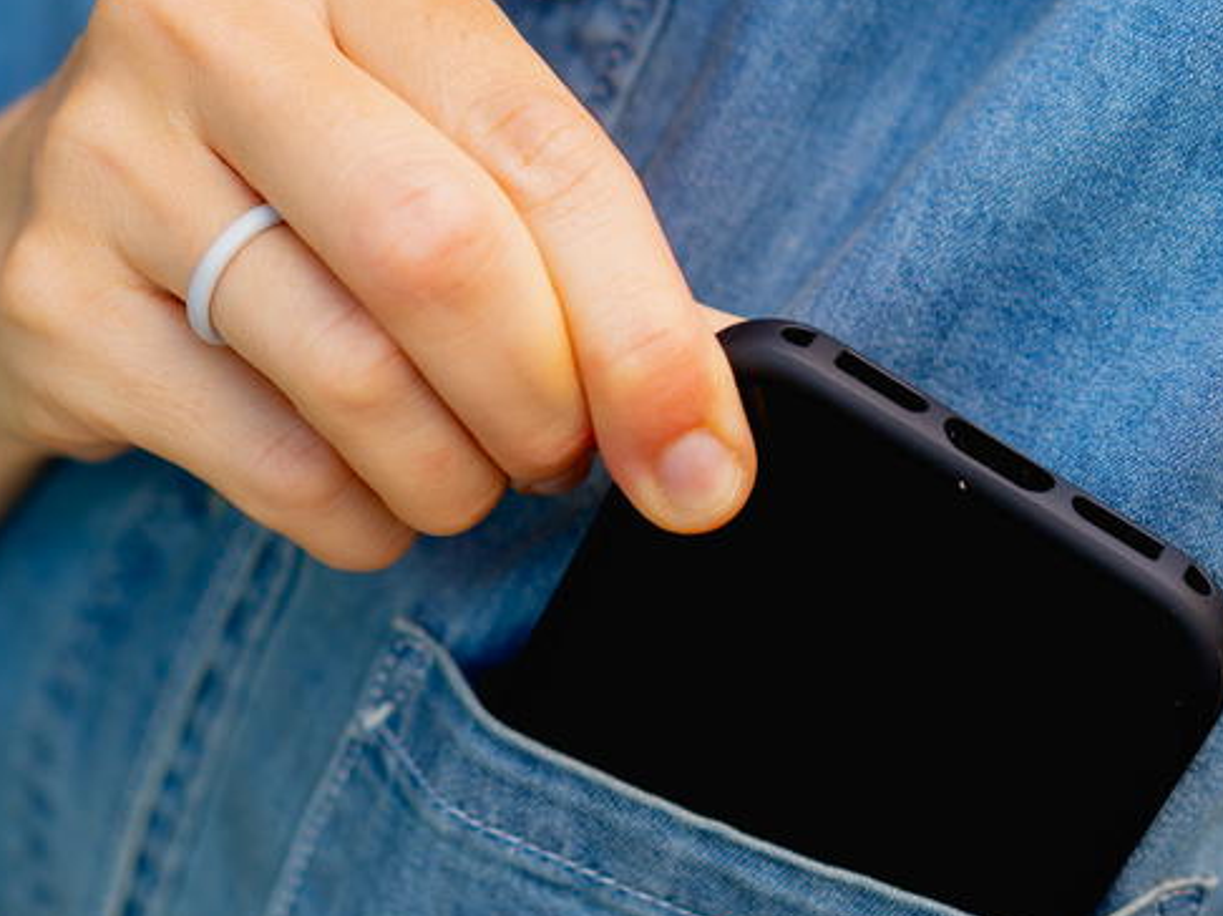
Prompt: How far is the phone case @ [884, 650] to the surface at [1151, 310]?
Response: 2.0 in

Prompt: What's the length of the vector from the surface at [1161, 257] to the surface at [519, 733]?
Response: 3.9 in

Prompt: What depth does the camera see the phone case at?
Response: 17.3 in

